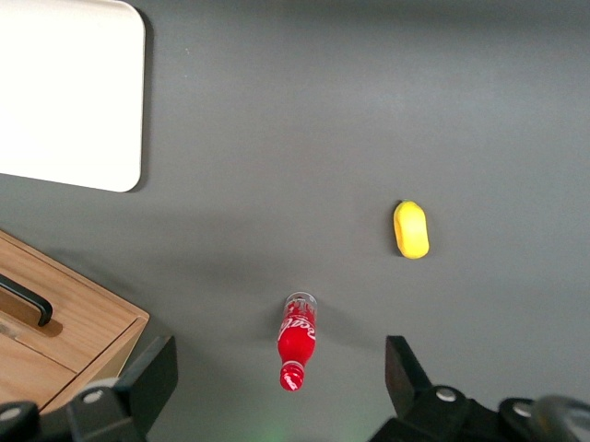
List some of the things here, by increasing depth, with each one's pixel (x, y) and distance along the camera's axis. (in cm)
red soda bottle: [296, 339], 47.2 cm
yellow mango: [409, 219], 50.2 cm
wooden drawer box: [90, 333], 50.6 cm
white tray: [72, 71], 50.9 cm

